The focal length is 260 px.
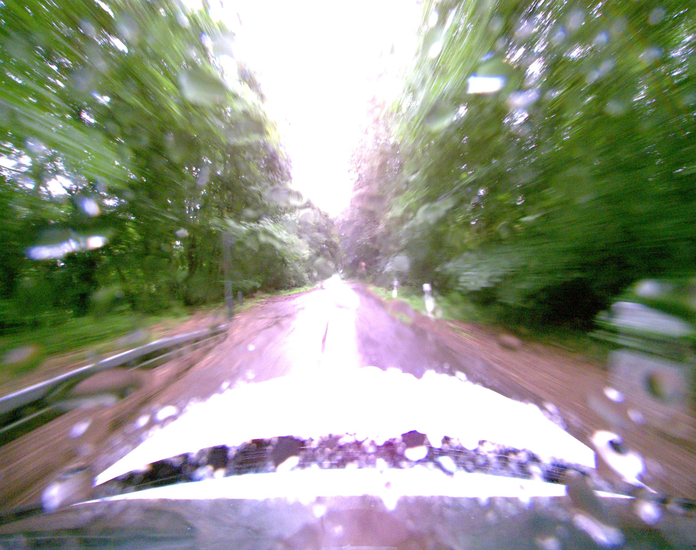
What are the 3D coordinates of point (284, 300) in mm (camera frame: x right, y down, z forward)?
(-4698, 1819, 17993)

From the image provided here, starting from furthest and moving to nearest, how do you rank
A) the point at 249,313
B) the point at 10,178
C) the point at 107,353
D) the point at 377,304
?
the point at 377,304 > the point at 249,313 > the point at 107,353 > the point at 10,178

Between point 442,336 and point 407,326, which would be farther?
point 407,326

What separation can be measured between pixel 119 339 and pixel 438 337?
8.00 metres

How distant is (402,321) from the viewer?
27.4ft

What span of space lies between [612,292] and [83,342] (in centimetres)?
1468

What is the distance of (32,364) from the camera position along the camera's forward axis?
495cm

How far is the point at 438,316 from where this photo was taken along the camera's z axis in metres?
8.29

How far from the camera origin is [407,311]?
10.4m

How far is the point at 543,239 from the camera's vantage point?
20.3 feet

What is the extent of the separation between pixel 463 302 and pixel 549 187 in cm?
731

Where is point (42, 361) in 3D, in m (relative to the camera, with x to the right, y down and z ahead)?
(-6.09, 1.71, 5.10)

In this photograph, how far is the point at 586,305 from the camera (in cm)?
752

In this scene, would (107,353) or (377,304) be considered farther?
(377,304)

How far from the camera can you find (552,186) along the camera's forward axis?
4329mm

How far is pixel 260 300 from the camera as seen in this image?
18.6m

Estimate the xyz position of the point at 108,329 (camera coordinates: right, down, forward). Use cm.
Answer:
(-656, 148, 699)

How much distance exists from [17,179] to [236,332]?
5.04 metres

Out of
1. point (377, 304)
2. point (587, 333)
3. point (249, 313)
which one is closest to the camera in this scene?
point (587, 333)

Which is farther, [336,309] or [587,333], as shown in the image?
[336,309]

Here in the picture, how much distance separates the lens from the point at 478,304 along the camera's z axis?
1071 cm

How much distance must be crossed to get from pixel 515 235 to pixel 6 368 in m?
10.9

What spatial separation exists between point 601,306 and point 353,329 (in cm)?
670
